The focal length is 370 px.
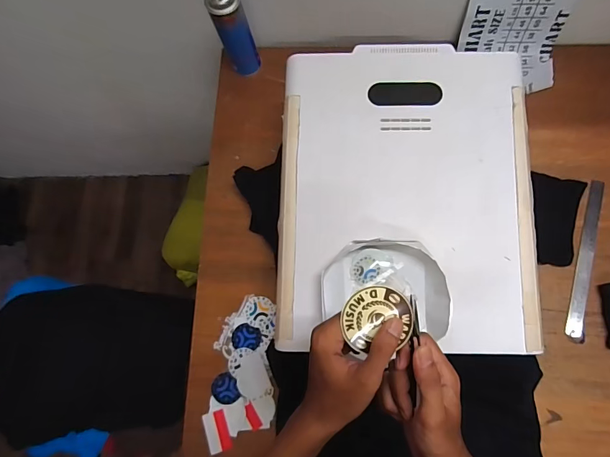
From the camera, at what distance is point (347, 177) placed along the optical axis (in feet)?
1.988

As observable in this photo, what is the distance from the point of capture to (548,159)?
0.724 meters

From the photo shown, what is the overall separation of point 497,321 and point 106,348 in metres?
0.885

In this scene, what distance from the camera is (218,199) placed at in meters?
0.801

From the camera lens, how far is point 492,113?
58.7 centimetres

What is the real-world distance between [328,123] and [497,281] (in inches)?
14.71

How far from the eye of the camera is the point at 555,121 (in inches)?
29.24

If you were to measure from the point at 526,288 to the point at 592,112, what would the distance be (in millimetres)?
492

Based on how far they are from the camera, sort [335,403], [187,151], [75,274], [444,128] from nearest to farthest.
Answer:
[335,403] → [444,128] → [75,274] → [187,151]

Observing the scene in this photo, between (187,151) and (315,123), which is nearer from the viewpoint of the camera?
(315,123)

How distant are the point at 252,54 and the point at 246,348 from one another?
2.065ft

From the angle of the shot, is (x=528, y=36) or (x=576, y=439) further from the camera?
(x=528, y=36)

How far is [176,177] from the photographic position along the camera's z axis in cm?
178.1

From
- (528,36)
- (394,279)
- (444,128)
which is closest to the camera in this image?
(394,279)

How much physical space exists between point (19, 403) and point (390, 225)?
952 mm

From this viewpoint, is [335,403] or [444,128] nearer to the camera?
[335,403]

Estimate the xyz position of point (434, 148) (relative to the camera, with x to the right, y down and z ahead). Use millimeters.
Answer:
(213, -128, 587)

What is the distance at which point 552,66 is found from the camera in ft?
2.489

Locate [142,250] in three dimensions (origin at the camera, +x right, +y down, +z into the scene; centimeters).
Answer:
(-70.9, 10.7, 172.7)

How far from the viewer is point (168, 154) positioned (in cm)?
193.8

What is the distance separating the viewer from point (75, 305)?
0.938 meters

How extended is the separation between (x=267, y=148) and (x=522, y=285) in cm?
59.2

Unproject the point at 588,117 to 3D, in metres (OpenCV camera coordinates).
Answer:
(0.605, -0.236, 0.735)
